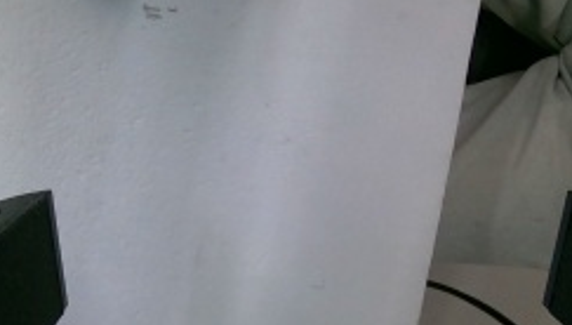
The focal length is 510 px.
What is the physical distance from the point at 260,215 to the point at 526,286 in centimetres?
94.1

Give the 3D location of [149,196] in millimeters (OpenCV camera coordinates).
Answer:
(-70, 18, 258)

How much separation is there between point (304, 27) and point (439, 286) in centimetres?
85.0

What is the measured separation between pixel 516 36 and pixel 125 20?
1.331 feet

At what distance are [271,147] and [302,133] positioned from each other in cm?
1.7

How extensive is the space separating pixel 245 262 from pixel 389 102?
0.370ft

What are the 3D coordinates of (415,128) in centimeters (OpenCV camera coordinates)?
(6.8, -1.8, 27.5)

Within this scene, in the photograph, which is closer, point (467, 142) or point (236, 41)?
point (236, 41)

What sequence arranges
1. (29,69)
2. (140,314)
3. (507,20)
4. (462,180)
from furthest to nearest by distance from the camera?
(507,20), (462,180), (140,314), (29,69)

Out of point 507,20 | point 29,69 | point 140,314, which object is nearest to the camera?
point 29,69

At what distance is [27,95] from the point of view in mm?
244

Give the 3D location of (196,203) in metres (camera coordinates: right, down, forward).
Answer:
(-0.047, 0.022, 0.262)

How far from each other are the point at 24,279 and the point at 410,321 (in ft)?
0.808

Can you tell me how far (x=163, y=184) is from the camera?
25.9 centimetres

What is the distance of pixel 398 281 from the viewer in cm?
28.4

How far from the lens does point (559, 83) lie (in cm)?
45.0

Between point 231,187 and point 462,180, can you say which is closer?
point 231,187

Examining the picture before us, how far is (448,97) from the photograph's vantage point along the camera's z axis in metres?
0.275

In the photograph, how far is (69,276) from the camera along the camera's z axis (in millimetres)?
257

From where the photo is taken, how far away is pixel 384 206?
0.277m

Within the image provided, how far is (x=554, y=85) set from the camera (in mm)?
446

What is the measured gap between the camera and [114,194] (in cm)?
25.6

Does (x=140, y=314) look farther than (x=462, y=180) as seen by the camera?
No
